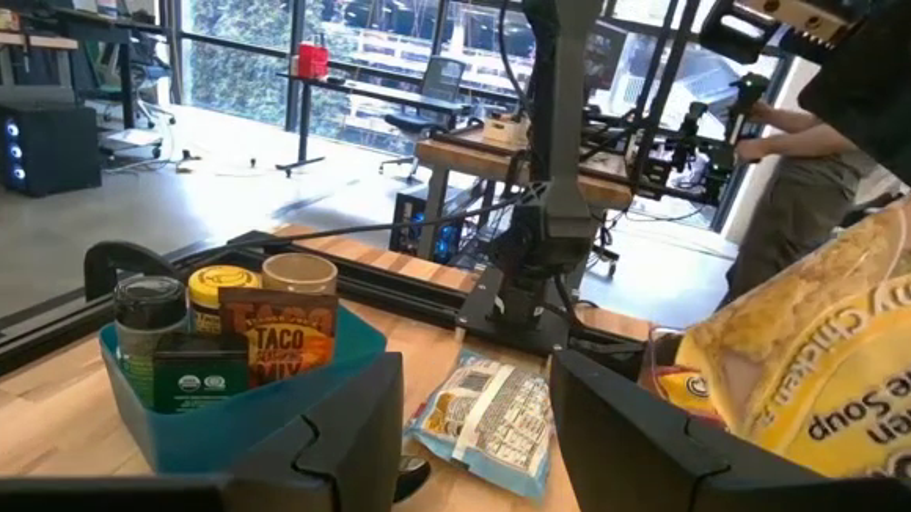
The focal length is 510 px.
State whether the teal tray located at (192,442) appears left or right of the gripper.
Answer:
Left
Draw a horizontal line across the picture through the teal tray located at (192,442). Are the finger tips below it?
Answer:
No
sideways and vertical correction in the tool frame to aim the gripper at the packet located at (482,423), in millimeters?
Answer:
23 millimeters to the right / 175 millimeters down
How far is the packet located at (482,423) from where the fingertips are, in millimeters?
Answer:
Around 294 millimeters
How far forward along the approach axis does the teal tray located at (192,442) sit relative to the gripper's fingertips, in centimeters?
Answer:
Around 16.8 centimeters
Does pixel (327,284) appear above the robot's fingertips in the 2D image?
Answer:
Yes
